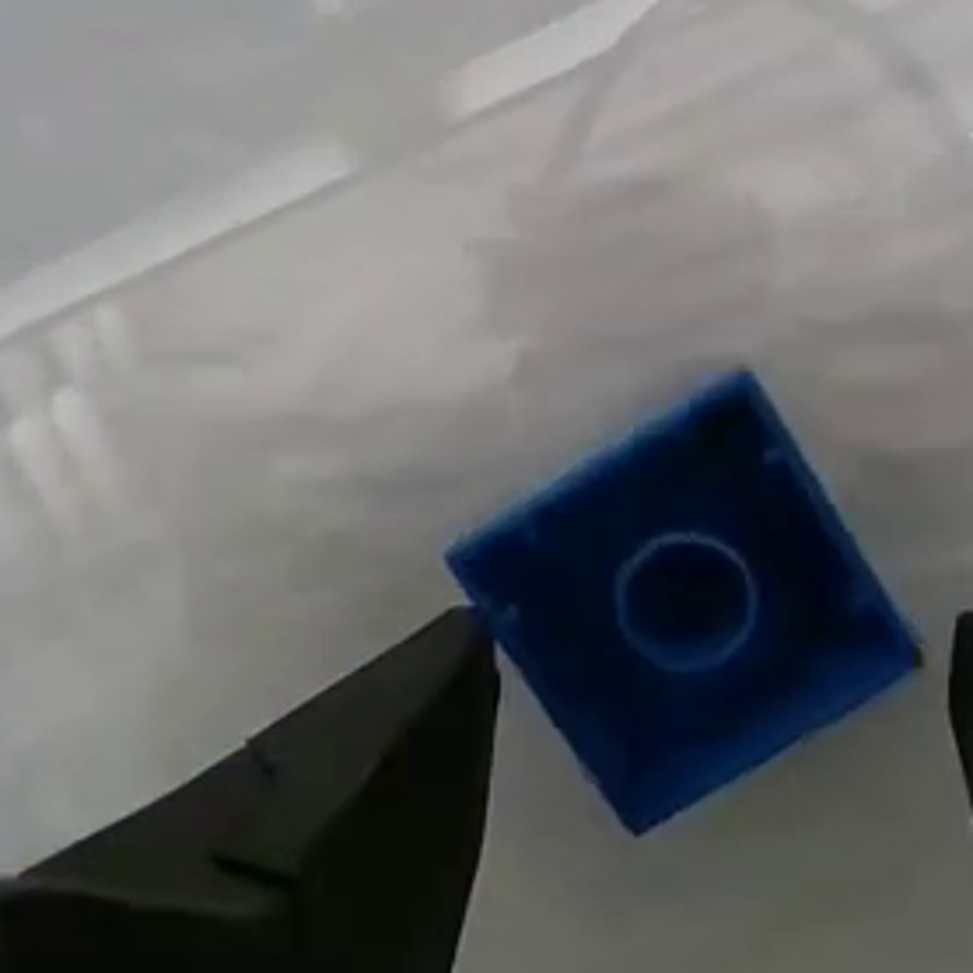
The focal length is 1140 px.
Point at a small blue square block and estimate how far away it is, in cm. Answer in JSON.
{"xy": [673, 589], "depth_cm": 12.4}
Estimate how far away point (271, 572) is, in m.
0.125
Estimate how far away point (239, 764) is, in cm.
7.5
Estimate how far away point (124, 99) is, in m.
0.118
